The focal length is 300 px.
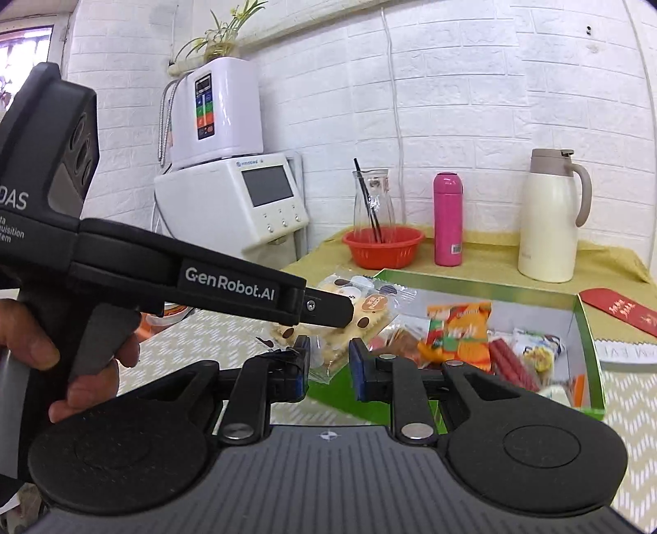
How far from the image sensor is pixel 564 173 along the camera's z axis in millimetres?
423

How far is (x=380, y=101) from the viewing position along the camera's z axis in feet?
2.19

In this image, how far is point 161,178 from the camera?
82.2 centimetres

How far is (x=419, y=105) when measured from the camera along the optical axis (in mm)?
625

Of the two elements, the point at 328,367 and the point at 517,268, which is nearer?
the point at 328,367

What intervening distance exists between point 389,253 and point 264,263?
355 mm

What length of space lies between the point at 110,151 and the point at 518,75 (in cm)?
116.4

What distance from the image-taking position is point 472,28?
0.48m

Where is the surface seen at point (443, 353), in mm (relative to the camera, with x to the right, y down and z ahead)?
(99, 76, 244)

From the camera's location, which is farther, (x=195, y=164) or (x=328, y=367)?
(x=195, y=164)

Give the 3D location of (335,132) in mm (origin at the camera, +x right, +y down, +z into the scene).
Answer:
(16, -354, 756)

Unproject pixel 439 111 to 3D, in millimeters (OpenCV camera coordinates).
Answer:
(253, -354, 608)

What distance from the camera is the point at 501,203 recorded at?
60.3 centimetres

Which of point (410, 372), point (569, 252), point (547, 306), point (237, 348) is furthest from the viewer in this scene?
point (569, 252)

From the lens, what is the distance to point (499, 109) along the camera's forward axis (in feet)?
1.75

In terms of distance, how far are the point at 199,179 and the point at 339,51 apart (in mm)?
507

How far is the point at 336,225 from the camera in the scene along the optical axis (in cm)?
84.5

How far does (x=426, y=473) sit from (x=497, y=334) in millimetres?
370

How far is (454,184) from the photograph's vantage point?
0.57m

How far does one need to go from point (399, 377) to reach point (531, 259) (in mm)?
575

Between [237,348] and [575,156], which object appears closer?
[237,348]

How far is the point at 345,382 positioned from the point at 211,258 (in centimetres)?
19.8

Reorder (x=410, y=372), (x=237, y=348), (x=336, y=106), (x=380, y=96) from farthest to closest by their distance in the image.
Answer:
(x=336, y=106) → (x=380, y=96) → (x=237, y=348) → (x=410, y=372)
